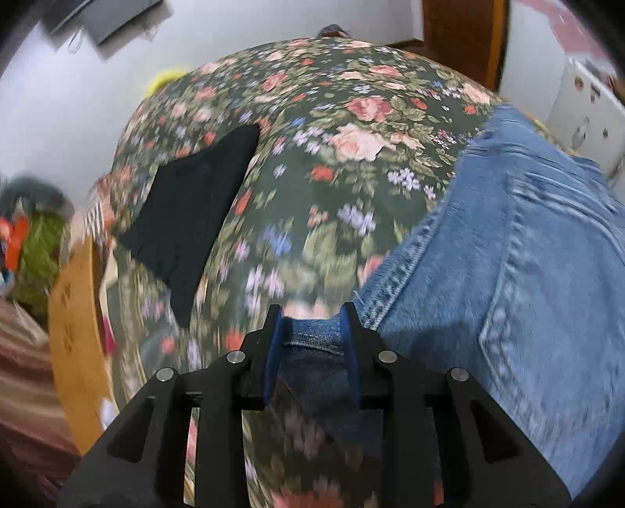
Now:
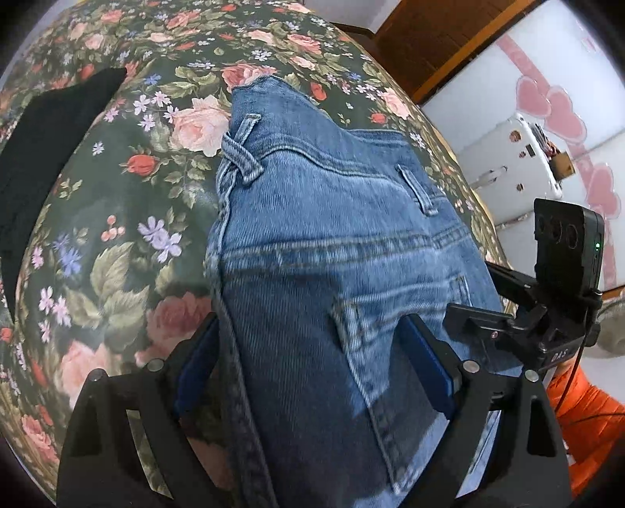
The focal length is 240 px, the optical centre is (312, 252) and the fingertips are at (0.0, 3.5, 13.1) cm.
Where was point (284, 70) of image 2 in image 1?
[387, 95]
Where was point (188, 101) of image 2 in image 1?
[335, 129]
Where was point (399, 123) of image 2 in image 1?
[487, 109]
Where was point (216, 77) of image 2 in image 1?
[345, 111]
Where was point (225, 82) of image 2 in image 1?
[353, 113]
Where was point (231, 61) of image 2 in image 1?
[345, 99]
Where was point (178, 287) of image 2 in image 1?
[379, 251]
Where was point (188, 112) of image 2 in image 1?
[340, 136]
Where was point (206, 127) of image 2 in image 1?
[359, 143]
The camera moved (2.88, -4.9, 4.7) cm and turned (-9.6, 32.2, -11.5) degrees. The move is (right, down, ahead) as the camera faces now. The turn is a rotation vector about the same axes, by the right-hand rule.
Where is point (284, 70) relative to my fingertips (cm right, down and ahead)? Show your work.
Match in image 1: (387, 95)
Lens distortion: too large to triangulate
Estimated depth ≈ 19.5 cm
Right of the camera ≈ -2.9 cm
Down from the camera ≈ -18.8 cm
Offset = (right, down, depth) − fingertips = (-2.9, -18.8, 19.5) − (0.0, 3.5, 13.1) = (-2.9, -22.3, 6.4) cm
If I closed now, would that point be between the fingertips? no
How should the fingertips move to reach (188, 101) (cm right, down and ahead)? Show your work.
Match in image 1: (335, 129)
Lens distortion: too large to triangulate
Estimated depth ≈ 13.4 cm
Right of the camera ≈ -9.2 cm
Down from the camera ≈ -11.2 cm
Offset = (right, down, depth) − fingertips = (-9.2, -11.2, 13.4) − (0.0, 3.5, 13.1) = (-9.2, -14.7, 0.3) cm
If I closed now, would that point be between the fingertips? no
